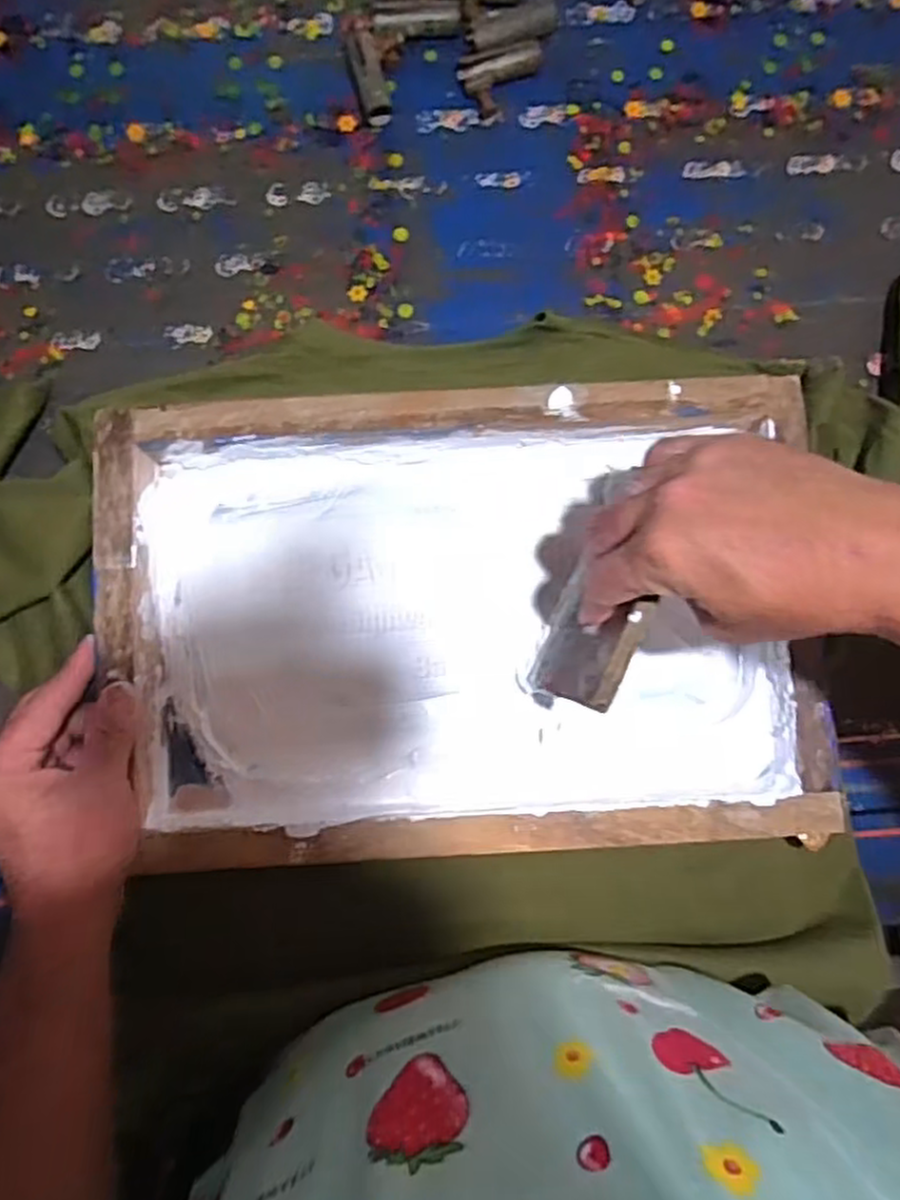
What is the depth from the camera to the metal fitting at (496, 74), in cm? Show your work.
Edges: (541, 43), (479, 116)
Physical size parallel to the image plane ≈ 6.8 cm
Size in pixels = √((541 − 479)² + (116 − 43)²) = 96 px
Focal length ≈ 730 px
Depth = focal length × physical size / size in pixels = 730 × 6.8 / 96 = 51.7 cm
